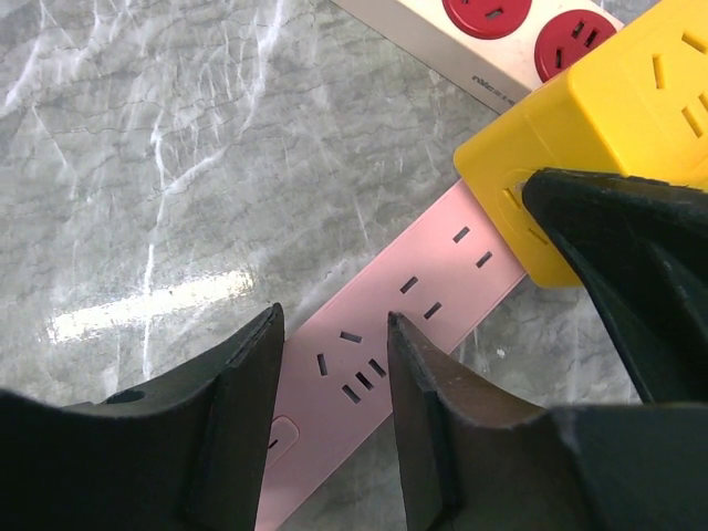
What is the projected distance from the fingertips to the pink power strip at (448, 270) along the approach direction?
A) 1.8 cm B) 3.3 cm
Answer: A
How far should the hand move laterally to line up with the yellow plug?
A) left 6.7 cm B) right 6.7 cm
Answer: B
Should the end effector go left or right so it's aligned with the pink power strip?
A) left B) right
Answer: B
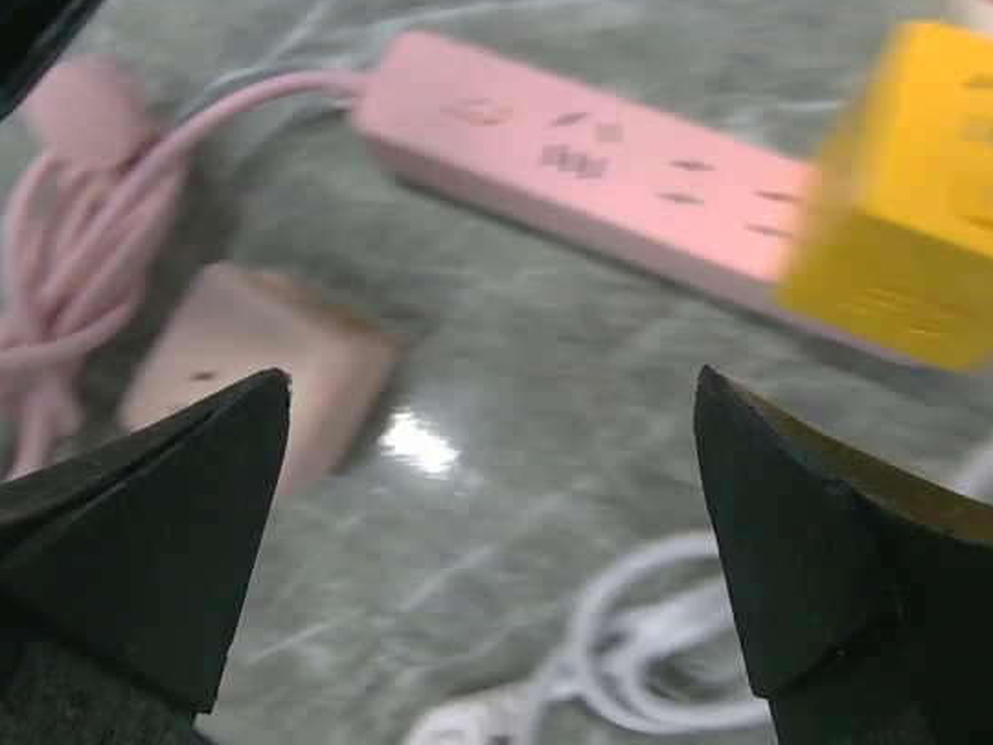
What is the projected distance from the fingertips to the pink power strip at (655, 192) along the approach direction?
A) 13.3 cm B) 8.8 cm C) 3.9 cm D) 5.8 cm
Answer: B
How far should the hand move laterally to line up with the pink power strip at (655, 192)?
A) left 4.9 cm B) right 4.9 cm
Answer: B
Should the end effector go left or right so it's aligned with the yellow plug?
A) left B) right
Answer: B
